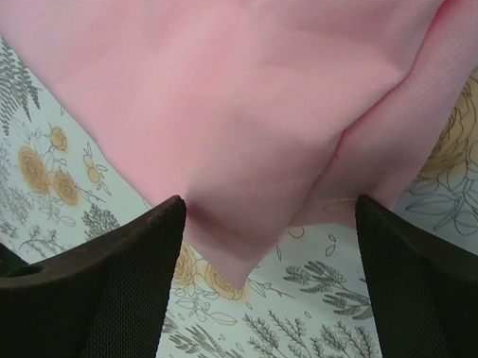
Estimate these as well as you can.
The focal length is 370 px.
Find: distance between gripper tips and the pink cloth at column 267, row 74. Answer in centimetres. Reply in plain English. -> roughly 5.1 cm
